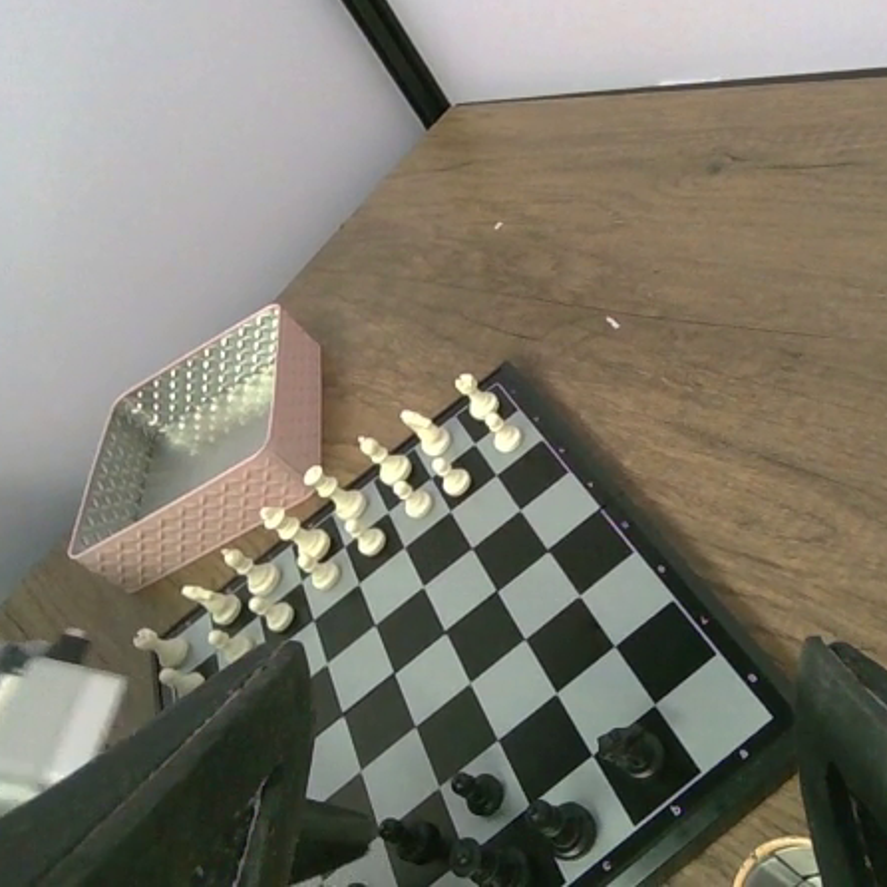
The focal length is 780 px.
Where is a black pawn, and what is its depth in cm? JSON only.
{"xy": [484, 792], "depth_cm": 30.8}
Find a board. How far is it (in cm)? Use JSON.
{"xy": [528, 619], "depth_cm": 35.7}
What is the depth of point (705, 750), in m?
0.285
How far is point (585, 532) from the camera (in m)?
0.372
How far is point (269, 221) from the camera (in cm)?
77.8
